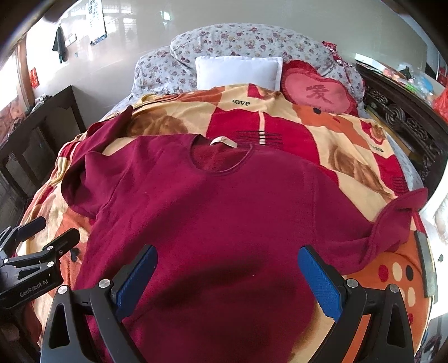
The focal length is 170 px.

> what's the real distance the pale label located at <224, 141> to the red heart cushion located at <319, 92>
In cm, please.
About 63.8 centimeters.
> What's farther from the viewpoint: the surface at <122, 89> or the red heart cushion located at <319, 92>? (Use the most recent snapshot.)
The surface at <122, 89>.
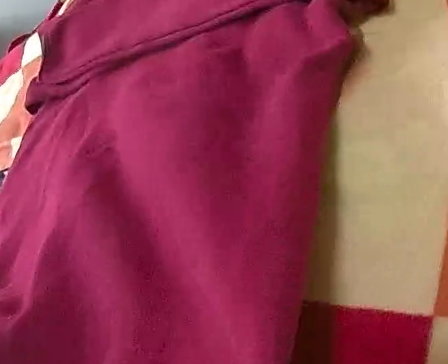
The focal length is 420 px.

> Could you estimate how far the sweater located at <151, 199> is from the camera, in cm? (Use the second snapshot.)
About 20.9 centimeters.
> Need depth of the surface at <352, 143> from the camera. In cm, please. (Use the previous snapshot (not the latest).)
About 35.9 centimeters.
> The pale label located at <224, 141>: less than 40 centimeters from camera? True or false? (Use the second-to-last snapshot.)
True.
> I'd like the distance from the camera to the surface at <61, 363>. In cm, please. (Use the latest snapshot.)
About 18.4 centimeters.
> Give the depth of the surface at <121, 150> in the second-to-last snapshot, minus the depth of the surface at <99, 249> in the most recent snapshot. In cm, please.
8.9 centimeters.
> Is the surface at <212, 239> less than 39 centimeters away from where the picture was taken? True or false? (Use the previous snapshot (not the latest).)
True.
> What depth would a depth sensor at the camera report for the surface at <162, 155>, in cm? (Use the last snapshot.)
About 22.4 centimeters.
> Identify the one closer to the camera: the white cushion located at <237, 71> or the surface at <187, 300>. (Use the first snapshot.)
The surface at <187, 300>.
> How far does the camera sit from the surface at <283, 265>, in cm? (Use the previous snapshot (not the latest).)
About 18.5 centimeters.
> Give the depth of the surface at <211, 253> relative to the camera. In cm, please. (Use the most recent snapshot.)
About 16.3 centimeters.
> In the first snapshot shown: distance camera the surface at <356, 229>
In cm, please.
About 20.9 centimeters.
